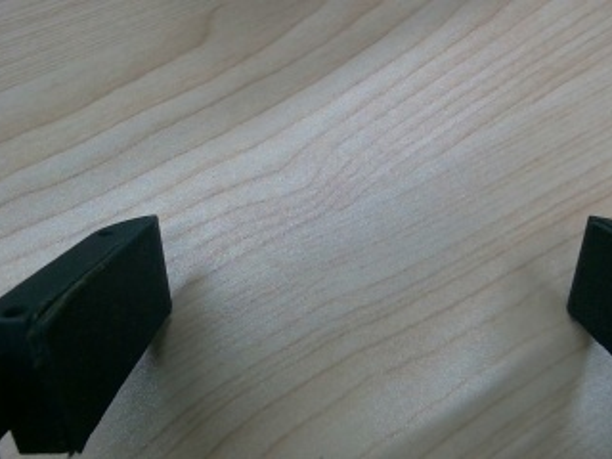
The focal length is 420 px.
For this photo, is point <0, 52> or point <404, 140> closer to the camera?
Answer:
Point <404, 140>.
